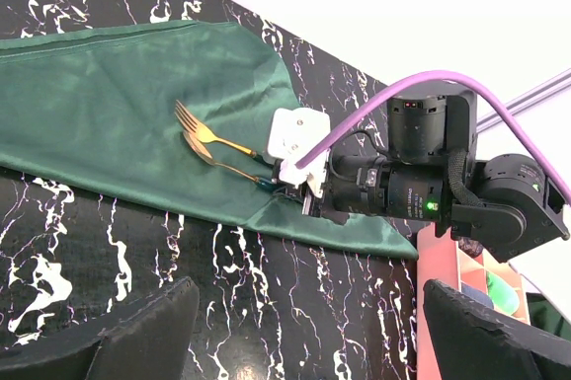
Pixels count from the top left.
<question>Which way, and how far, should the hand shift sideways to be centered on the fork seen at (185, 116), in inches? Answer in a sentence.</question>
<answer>The TCP must translate sideways to align with the fork seen at (185, 116), by 5.8 inches to the left.</answer>
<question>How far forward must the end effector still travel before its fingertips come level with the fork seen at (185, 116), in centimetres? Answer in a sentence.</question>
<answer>The gripper's remaining advance to be level with the fork seen at (185, 116) is 29.2 centimetres.</answer>
